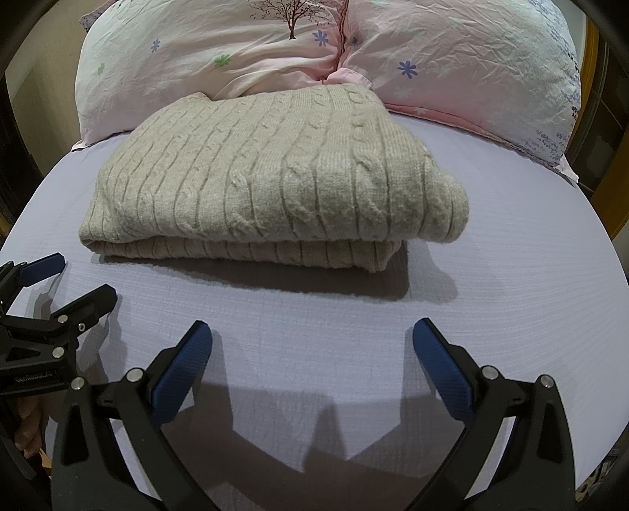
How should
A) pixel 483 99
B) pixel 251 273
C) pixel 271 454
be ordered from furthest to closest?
1. pixel 483 99
2. pixel 251 273
3. pixel 271 454

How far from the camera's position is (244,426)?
91mm

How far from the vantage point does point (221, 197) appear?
4.07 inches

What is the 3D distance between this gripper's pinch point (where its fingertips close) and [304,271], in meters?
0.033

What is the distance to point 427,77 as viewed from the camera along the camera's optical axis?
226 millimetres

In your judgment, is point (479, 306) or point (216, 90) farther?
point (216, 90)

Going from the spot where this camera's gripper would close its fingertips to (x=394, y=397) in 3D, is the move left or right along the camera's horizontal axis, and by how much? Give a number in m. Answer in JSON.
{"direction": "right", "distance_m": 0.039}

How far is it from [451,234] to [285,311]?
0.304ft

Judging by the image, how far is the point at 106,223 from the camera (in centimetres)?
12.1

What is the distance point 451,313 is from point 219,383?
0.436ft

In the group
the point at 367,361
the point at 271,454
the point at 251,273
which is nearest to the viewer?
the point at 271,454

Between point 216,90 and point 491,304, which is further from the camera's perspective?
point 216,90

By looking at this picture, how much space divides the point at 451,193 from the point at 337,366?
9.6 cm

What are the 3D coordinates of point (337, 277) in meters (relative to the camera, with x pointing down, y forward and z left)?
(0.009, 0.138, -0.015)

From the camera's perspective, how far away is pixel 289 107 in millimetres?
158

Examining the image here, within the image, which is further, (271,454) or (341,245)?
(341,245)

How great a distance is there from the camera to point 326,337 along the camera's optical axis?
4.65 inches

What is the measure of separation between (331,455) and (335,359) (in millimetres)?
49

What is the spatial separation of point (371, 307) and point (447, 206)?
0.067 m

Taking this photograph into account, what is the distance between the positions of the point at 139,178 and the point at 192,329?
0.099 meters

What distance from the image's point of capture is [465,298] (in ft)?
0.419

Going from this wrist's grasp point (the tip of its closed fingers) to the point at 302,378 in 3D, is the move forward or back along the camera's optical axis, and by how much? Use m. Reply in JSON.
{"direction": "back", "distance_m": 0.023}

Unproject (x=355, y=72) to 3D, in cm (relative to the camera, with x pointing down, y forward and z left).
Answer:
(-26.0, 25.3, -5.9)

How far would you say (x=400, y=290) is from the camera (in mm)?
133

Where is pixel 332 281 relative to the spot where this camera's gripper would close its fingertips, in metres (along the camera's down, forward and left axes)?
(-0.025, 0.007, -0.010)

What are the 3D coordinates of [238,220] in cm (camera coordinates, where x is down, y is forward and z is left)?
(-1.8, 10.2, 3.3)

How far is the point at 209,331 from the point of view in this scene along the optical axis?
10.7 centimetres
